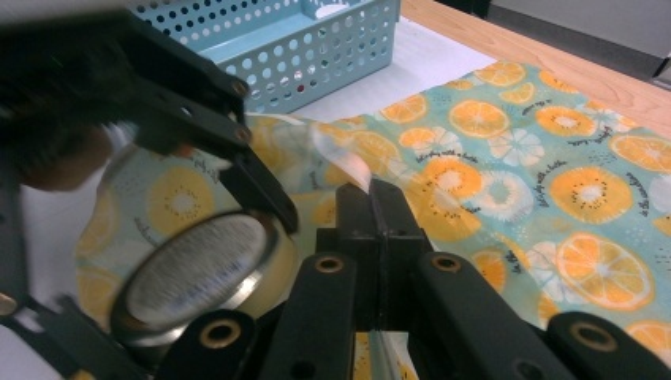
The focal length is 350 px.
> How far is the tin at 193,274 away from the bag at 554,182 in metres?
Approx. 0.255m
> between the tin at 193,274 and the bag at 554,182 which is further from camera
The bag
> Please report the distance between the lens and the spot at 111,307. I need it in metres.
Approx. 0.097m
